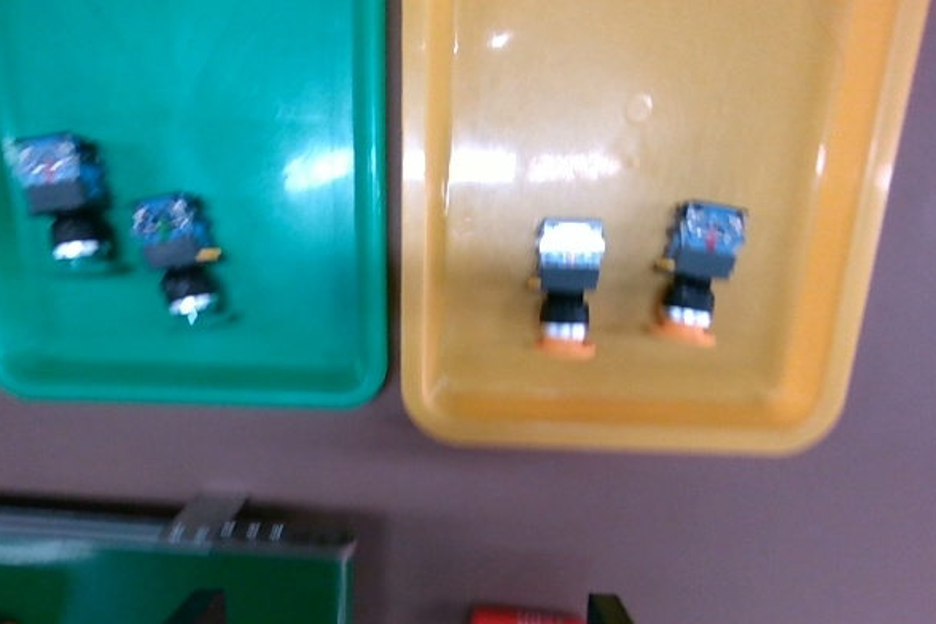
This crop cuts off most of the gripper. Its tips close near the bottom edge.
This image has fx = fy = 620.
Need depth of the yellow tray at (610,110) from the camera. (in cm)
35.1
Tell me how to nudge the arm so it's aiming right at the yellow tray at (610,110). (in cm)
right: 10.3; up: 19.4
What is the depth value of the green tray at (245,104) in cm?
35.7
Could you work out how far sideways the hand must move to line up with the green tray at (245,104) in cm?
left: 10.8
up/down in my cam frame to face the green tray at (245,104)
up
